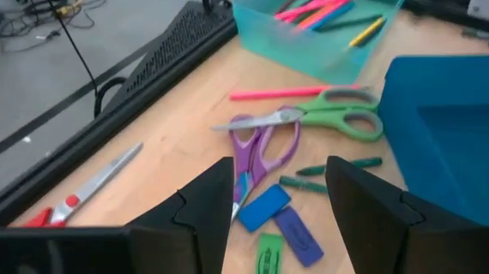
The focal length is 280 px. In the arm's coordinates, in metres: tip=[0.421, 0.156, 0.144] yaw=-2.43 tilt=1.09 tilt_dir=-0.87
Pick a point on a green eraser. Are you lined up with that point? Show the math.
Green eraser: pixel (268, 253)
Going straight down, the gripper lands at: (264, 271)
Gap right in the picture ≈ 0.003 m
Gap up in the picture ≈ 0.012 m
Picture right, in the arm's axes = (cos(yaw), sin(yaw)) = (cos(-2.43), sin(-2.43)) = (-0.757, -0.653)
Picture up, in the arm's axes = (-sin(yaw), cos(yaw)) = (0.653, -0.757)
Move = gap right * picture right + gap up * picture up = 0.003 * (-0.757, -0.653) + 0.012 * (0.653, -0.757) = (0.006, -0.011) m
Target = tip + move = (0.421, 0.156) + (0.006, -0.011) = (0.427, 0.145) m
Length of the move = sqrt(0.006^2 + (-0.011)^2) = 0.013 m
Lined up (within 0.02 m)? 0.013 < 0.02, so yes
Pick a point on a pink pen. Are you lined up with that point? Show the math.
Pink pen: pixel (292, 94)
Going straight down, the gripper lands at: (264, 271)
Gap right in the picture ≈ 0.037 m
Gap up in the picture ≈ 0.193 m
Picture right, in the arm's axes = (cos(yaw), sin(yaw)) = (cos(-2.43), sin(-2.43)) = (-0.757, -0.653)
Picture up, in the arm's axes = (-sin(yaw), cos(yaw)) = (0.653, -0.757)
Move = gap right * picture right + gap up * picture up = 0.037 * (-0.757, -0.653) + 0.193 * (0.653, -0.757) = (0.098, -0.170) m
Target = tip + move = (0.421, 0.156) + (0.098, -0.170) = (0.519, -0.014) m
Length of the move = sqrt(0.098^2 + (-0.170)^2) = 0.196 m
Lined up (within 0.02 m)? 0.196 >= 0.02, so no
